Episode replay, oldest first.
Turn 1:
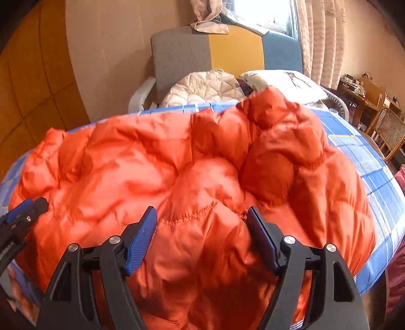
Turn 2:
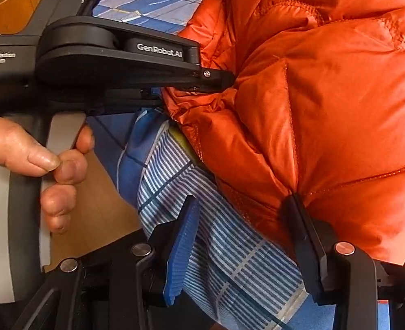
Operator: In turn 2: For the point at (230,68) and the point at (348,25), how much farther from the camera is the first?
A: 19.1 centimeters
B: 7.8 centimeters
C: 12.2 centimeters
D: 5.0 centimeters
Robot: B
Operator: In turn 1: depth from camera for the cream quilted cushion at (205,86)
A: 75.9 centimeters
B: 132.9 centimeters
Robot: A
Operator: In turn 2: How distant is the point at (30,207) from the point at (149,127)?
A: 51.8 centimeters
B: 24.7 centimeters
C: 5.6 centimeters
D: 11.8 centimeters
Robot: D
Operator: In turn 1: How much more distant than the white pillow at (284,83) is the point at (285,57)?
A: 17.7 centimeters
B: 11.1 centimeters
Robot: A
